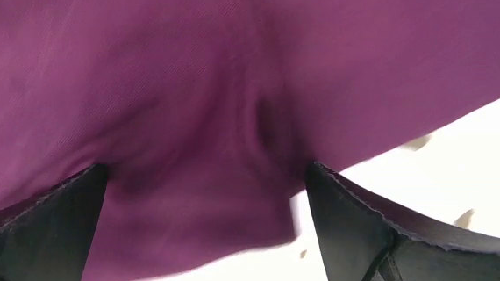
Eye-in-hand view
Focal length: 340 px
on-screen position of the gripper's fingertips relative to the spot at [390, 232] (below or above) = above
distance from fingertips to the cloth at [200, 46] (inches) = 2
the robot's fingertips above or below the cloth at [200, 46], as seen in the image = below
